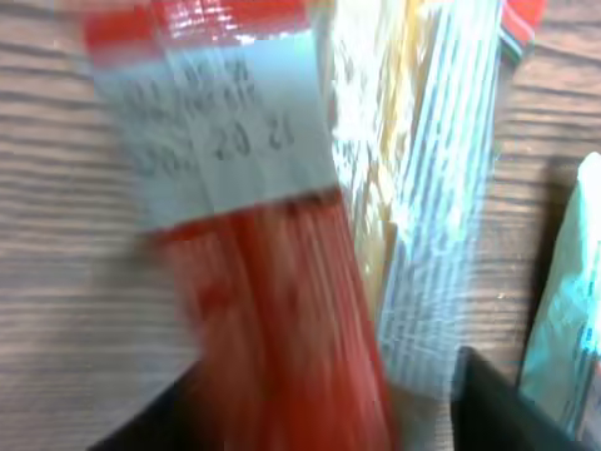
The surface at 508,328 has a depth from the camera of 13.9 cm.
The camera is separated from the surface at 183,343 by 13.2 cm.
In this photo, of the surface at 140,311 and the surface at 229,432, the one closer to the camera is the surface at 229,432.
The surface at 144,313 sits 12.9 cm from the camera.
